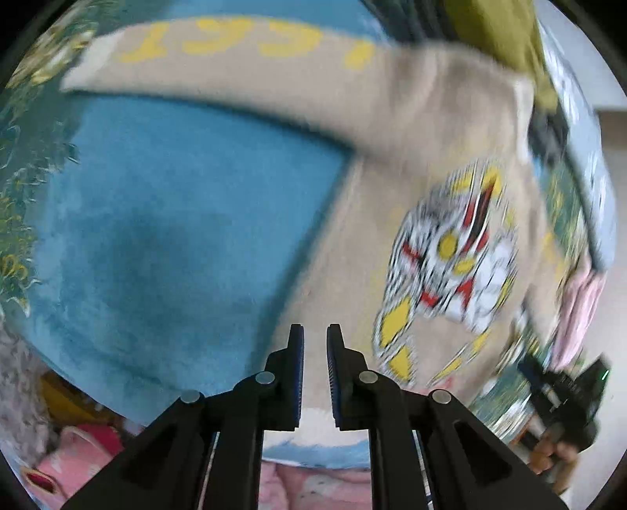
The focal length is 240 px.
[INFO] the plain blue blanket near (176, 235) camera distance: 6.2 in
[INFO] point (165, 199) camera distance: 5.9 in
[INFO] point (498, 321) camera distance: 8.1 in
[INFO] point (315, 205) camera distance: 6.6 in
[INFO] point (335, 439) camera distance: 8.7 in
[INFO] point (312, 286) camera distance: 6.9 in
